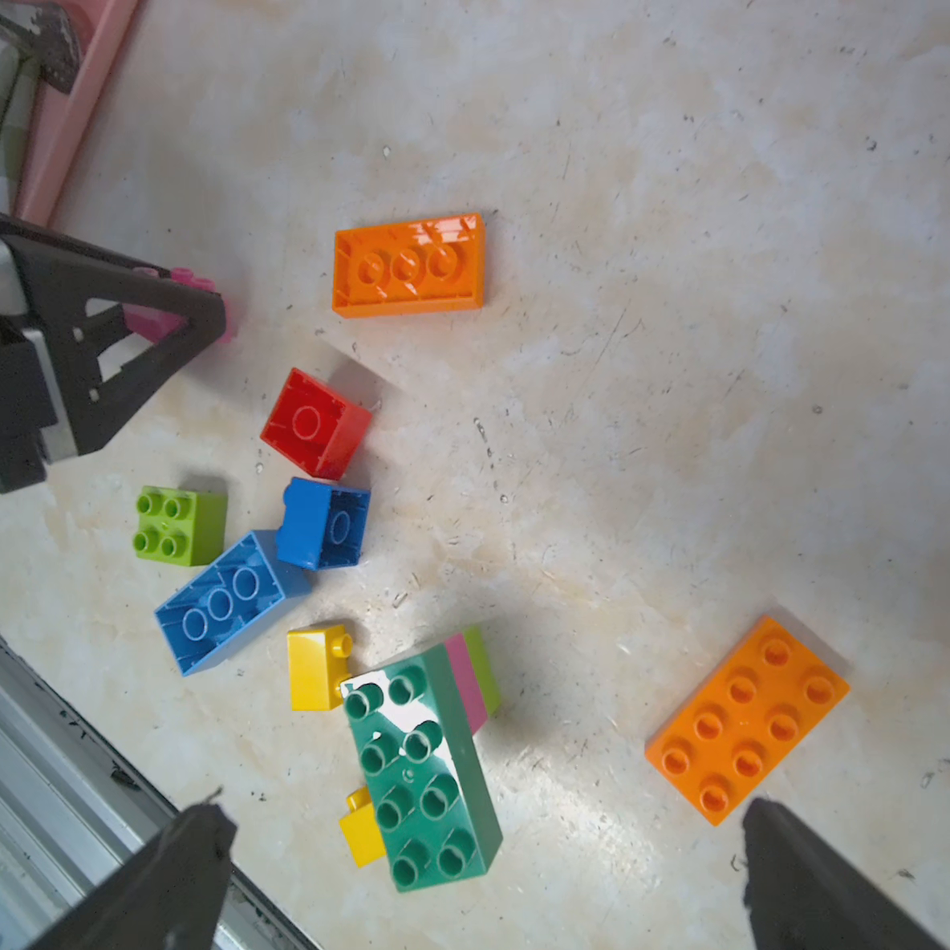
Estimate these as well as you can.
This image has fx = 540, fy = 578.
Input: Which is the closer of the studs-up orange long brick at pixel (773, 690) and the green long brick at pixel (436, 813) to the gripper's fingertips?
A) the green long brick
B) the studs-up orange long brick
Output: A) the green long brick
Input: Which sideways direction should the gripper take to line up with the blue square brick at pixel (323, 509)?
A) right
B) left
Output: B) left
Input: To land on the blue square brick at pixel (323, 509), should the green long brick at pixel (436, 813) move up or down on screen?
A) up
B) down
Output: A) up
